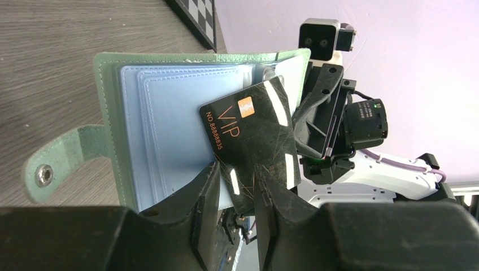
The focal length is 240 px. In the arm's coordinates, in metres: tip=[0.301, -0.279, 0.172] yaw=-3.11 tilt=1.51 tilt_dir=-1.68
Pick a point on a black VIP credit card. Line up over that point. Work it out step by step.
Black VIP credit card: pixel (254, 135)
Spot straight below the gripper: (55, 195)
Offset right in the picture: about -0.009 m (measured in the arm's xy plane; from this camera angle, the point appears right of the landing spot)
Offset up in the picture: about 0.014 m
Picture right, in the arm's axes = (cos(yaw), sin(yaw)) = (cos(-3.11), sin(-3.11)) = (-1.000, -0.032)
Picture up, in the arm's axes = (-sin(yaw), cos(yaw)) = (0.032, -1.000)
Move = offset right * picture right + offset up * picture up = -0.009 * (-1.000, -0.032) + 0.014 * (0.032, -1.000) = (0.009, -0.014) m
Goal = tip + move = (0.301, -0.279) + (0.009, -0.014) = (0.310, -0.293) m
Length of the move = sqrt(0.009^2 + (-0.014)^2) = 0.017 m
Lined up before moving (within 0.02 m)? 0.017 < 0.02, so yes
